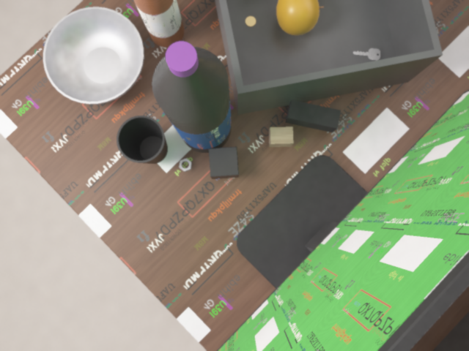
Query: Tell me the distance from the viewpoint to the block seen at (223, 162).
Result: 646 millimetres
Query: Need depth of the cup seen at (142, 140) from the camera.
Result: 691 millimetres
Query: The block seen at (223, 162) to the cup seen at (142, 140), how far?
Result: 151 millimetres
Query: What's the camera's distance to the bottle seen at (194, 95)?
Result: 431 millimetres
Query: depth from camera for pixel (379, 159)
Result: 691 millimetres
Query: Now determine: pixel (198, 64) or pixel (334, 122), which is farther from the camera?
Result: pixel (334, 122)
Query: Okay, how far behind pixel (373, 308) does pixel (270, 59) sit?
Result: 450 millimetres
